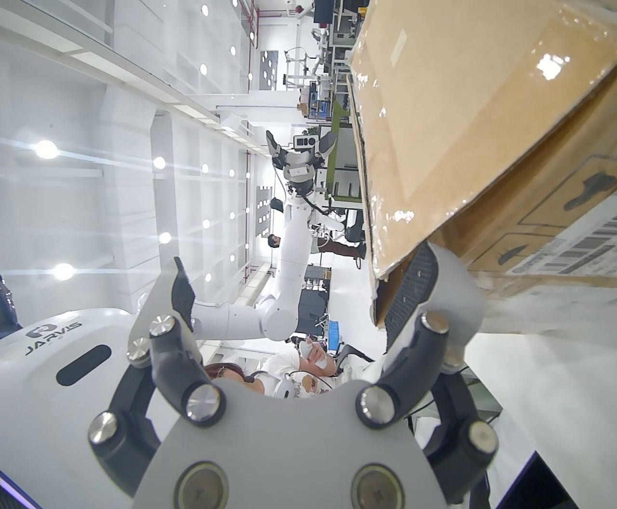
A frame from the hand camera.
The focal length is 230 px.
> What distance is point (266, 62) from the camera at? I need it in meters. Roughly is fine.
6.05
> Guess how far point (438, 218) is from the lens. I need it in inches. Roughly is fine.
3
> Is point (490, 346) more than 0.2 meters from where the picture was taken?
yes
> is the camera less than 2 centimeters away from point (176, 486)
no
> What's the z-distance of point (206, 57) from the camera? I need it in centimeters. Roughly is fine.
483
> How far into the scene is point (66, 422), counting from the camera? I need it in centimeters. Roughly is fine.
22
